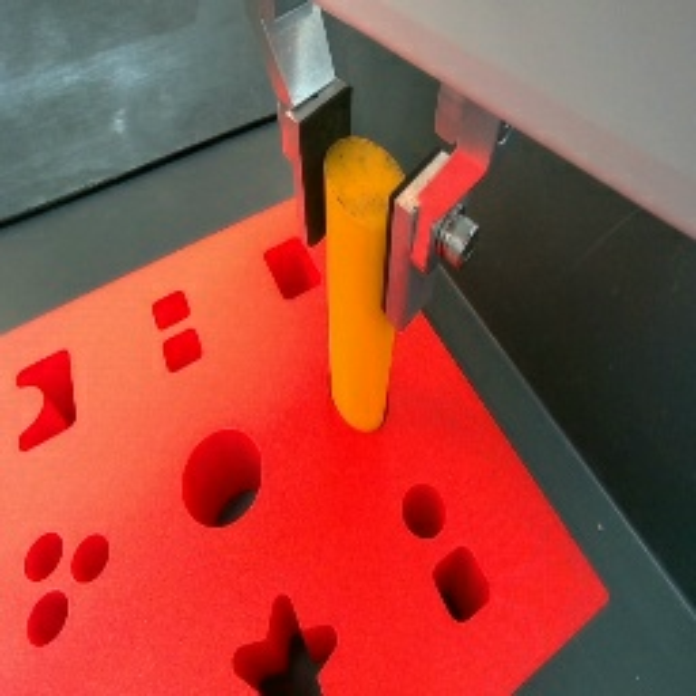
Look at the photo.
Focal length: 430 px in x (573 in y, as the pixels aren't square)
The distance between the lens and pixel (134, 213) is 356 millimetres.
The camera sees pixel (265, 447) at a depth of 192 millimetres.
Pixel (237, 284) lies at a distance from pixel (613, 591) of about 226 millimetres.
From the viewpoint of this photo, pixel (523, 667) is 148 millimetres away.
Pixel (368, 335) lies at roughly 153 millimetres from the camera.
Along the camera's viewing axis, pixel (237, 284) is 242 millimetres out.
